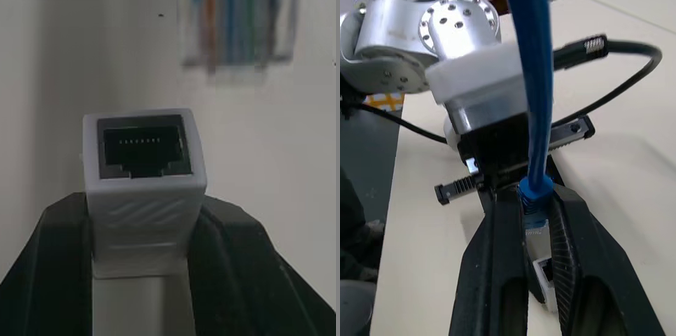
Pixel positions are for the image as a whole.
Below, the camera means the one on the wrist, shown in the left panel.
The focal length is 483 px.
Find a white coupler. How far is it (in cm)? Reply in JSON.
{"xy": [144, 185], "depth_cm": 7.9}
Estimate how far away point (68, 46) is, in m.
0.141
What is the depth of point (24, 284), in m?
0.070
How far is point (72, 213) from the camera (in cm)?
8.6
